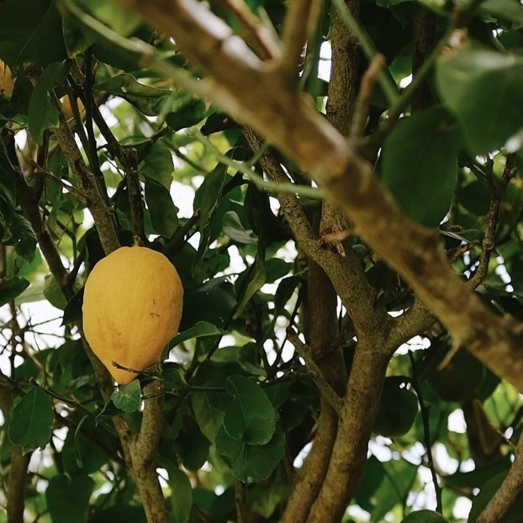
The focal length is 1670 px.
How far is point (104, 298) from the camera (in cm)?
109.0
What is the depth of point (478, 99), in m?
0.725
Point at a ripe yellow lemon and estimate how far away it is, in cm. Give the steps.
Pixel: (131, 309)
Edge pixels: (119, 382), (142, 247)
Size in pixels = sqrt((142 - 119)^2 + (382 - 247)^2) = 137 px
Actual size: about 8.9 cm
Depth = focal length * actual size / size in pixels = 1670 * 8.9 / 137 = 108.5 cm
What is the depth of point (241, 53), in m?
0.701
